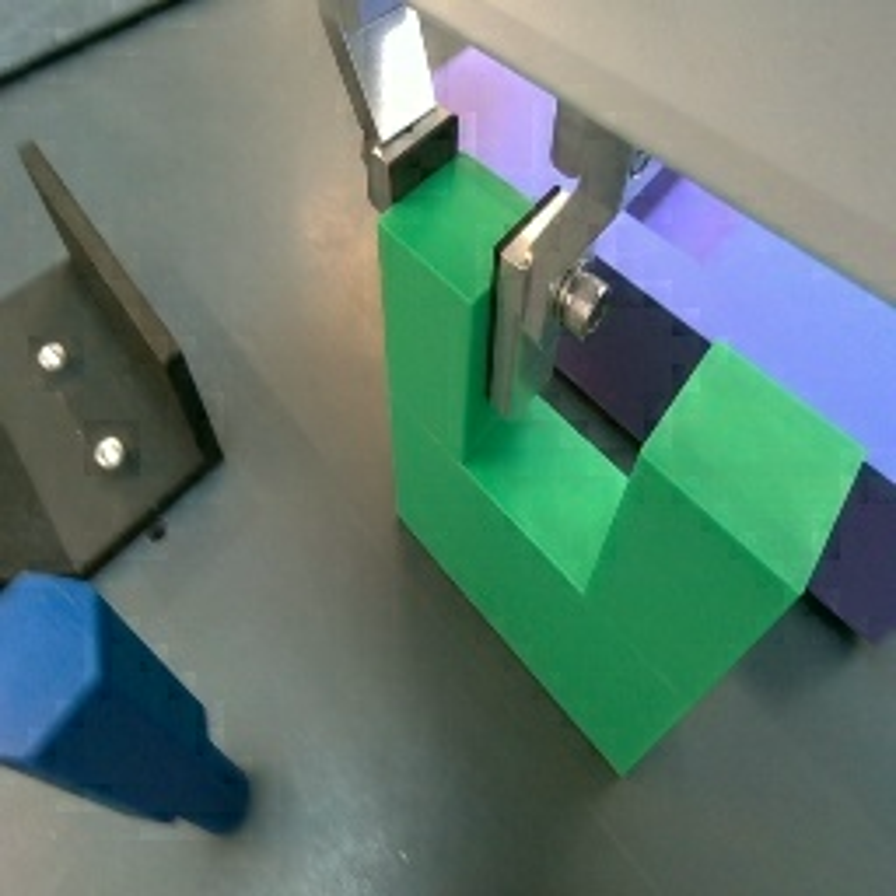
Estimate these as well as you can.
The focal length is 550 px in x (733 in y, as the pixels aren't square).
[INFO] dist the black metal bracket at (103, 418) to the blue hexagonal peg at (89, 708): 159 mm
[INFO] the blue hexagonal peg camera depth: 82 mm
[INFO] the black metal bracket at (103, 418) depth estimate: 214 mm
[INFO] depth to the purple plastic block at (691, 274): 186 mm
